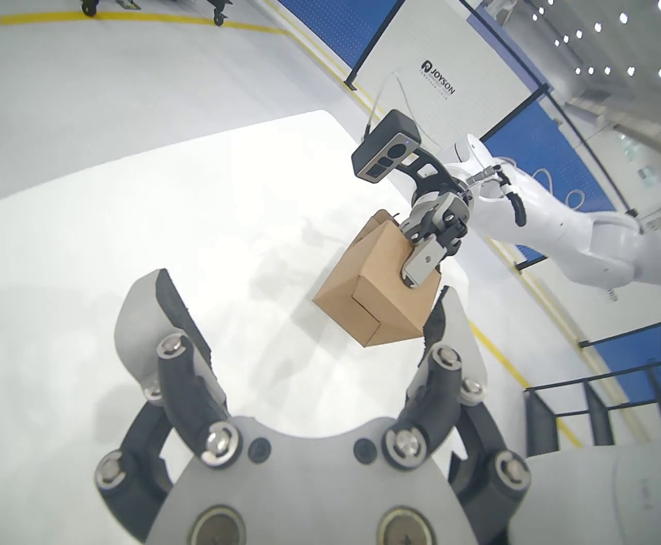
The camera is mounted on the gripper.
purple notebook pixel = purple notebook not visible
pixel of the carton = (371, 294)
